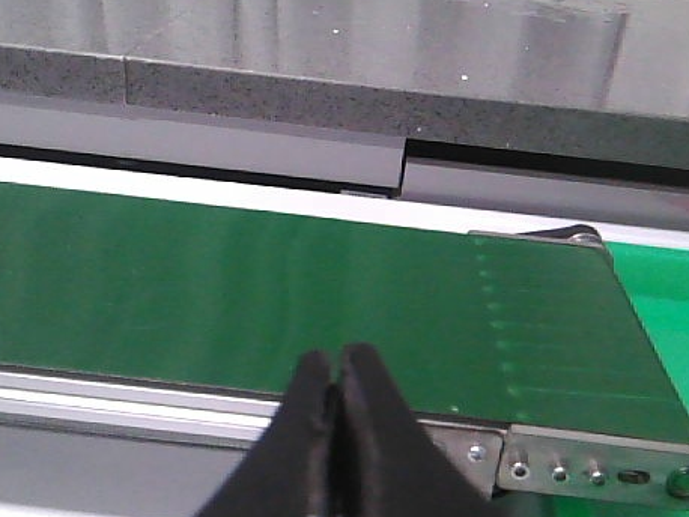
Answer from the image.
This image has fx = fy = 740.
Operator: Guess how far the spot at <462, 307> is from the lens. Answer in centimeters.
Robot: 35.2 cm
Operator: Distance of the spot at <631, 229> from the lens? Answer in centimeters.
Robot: 60.7 cm
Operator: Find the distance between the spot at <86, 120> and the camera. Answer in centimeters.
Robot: 59.2 cm
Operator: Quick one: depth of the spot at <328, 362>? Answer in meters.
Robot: 0.110 m
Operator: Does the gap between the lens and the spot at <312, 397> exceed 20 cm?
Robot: nope
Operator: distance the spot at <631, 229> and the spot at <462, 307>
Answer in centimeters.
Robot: 31.3 cm
